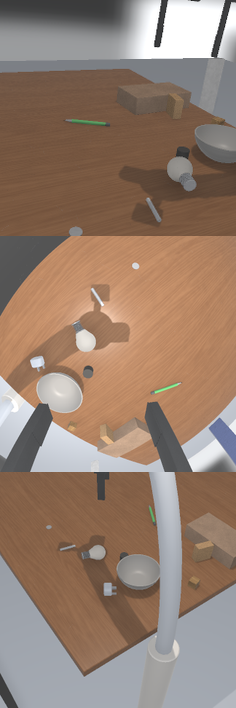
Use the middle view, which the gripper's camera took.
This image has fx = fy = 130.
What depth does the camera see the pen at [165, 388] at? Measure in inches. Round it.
around 17 inches
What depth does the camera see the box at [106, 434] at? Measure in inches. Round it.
around 16 inches
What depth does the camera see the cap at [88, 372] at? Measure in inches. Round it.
around 14 inches
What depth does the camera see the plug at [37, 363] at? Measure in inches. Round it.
around 12 inches
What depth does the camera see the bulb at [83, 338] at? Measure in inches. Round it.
around 12 inches
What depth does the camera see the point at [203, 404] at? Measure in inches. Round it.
around 20 inches
